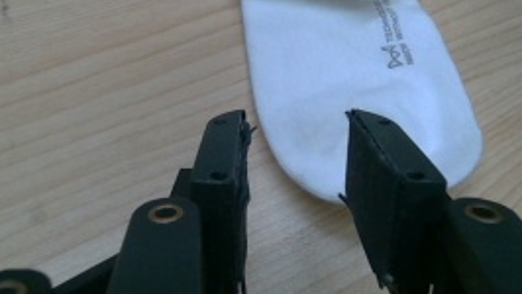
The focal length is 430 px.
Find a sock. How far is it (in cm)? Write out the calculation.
Pixel: (346, 49)
Edge pixels: (251, 82), (444, 46)
Apparent span = √((444 − 251)² + (82 − 46)²) = 196 px
Real span ≈ 8.2 cm
Depth = focal length × real span / apparent span = 430 × 8.2 / 196 = 18.0 cm
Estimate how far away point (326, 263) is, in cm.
13.7
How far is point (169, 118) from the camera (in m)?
0.16
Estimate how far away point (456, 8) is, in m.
0.19
